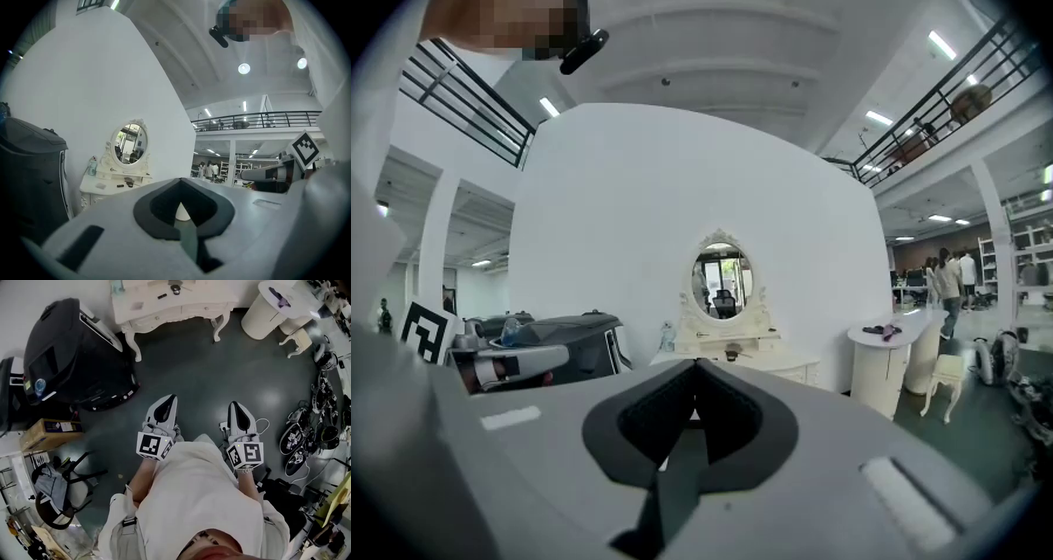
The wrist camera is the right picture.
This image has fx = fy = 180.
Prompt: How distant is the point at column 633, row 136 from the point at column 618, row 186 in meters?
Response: 0.59m

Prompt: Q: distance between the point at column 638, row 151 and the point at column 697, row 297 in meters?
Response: 1.44m

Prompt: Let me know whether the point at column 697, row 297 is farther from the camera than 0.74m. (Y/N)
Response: Y

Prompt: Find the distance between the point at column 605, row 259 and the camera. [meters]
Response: 1.34m

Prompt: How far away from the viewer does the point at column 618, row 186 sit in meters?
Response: 1.36m

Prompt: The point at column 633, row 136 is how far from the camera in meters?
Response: 1.38m

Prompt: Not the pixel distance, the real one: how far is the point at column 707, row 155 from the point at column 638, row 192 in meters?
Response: 0.68m

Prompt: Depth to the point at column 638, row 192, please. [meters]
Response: 1.35m

